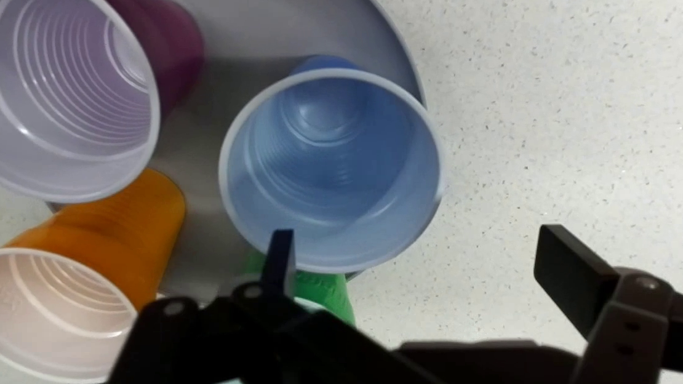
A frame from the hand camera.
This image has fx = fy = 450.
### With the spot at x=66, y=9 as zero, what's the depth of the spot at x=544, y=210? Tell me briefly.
About 10.7 cm further away.

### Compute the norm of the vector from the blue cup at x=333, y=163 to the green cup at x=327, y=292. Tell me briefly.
Around 8.2 cm.

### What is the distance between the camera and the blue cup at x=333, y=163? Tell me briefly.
I'd estimate 28.5 cm.

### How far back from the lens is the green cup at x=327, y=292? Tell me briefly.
Close to 24.9 cm.

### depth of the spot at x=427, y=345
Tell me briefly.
Somewhere near 9.9 cm.

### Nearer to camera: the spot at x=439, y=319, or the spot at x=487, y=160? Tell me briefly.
It looks like the spot at x=487, y=160 is nearer.

